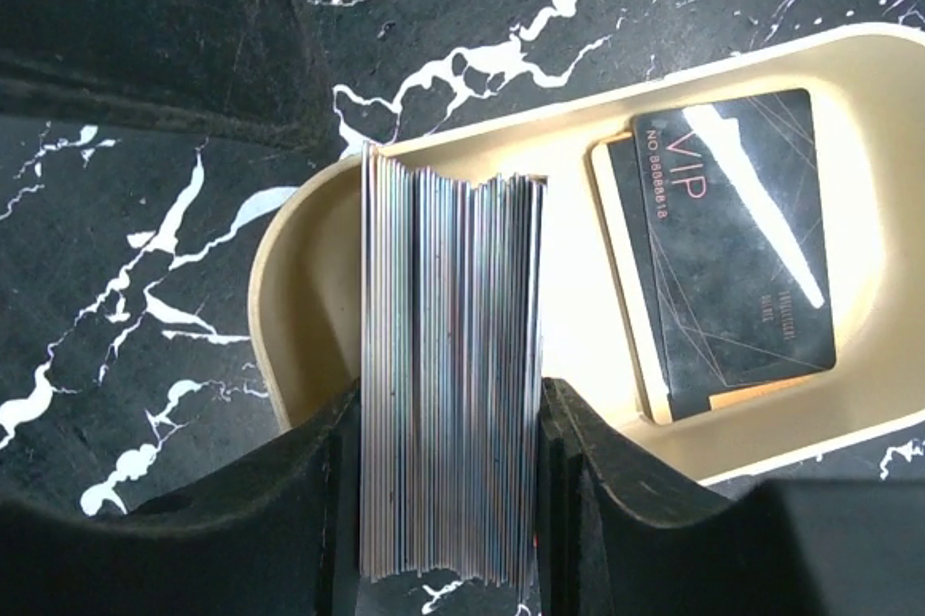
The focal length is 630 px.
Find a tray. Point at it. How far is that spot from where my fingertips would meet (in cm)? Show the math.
Where the fingertips would meet: pixel (457, 388), depth ~ 14.9 cm
Tray: pixel (906, 121), depth ~ 16.8 cm
Ahead = object depth - fingertip depth = 16.8 - 14.9 = 1.9 cm
Right of the fingertips ~ 12.1 cm
Down from the fingertips ~ -7.0 cm
Total distance = sqrt(ahead**2 + right**2 + down**2) = sqrt(1.9**2 + 12.1**2 + (-7.0)**2) = 14.1 cm
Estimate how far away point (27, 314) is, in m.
0.176
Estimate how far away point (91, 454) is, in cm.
18.3
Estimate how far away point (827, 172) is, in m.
0.187
